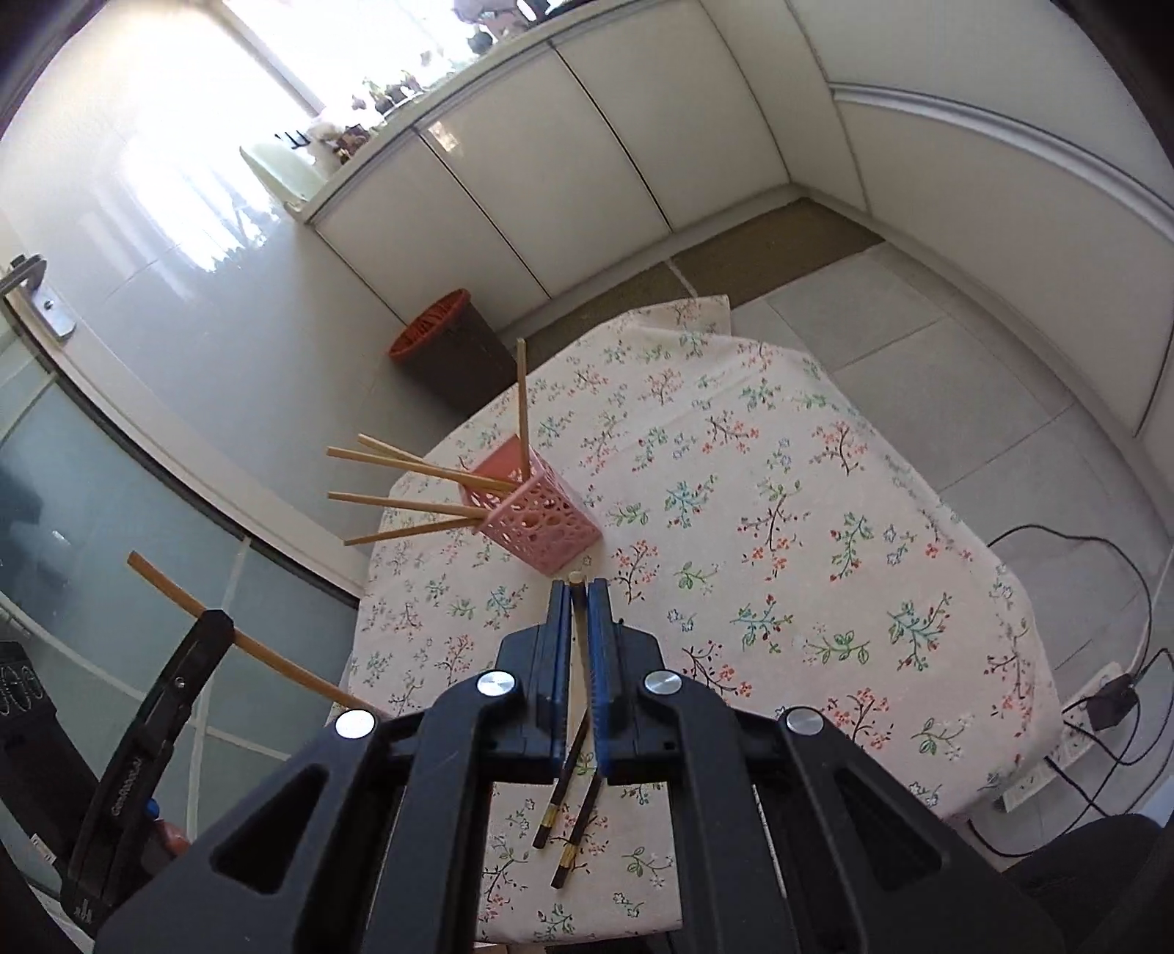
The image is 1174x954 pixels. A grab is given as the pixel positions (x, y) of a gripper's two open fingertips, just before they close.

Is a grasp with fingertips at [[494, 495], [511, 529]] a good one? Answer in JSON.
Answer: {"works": true}

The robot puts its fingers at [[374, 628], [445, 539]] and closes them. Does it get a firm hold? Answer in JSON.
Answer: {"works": false, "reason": "slips"}

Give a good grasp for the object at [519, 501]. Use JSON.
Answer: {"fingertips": [[427, 577], [468, 482]]}

